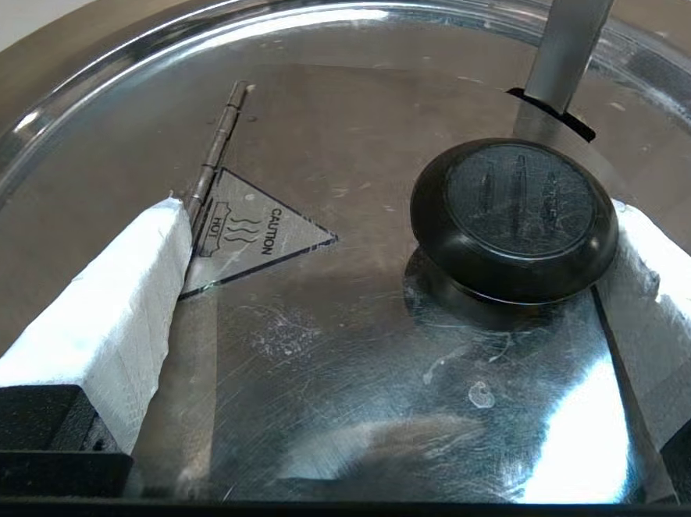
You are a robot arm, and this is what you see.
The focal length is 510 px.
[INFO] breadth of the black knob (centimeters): 4.5
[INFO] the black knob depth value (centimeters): 10.6
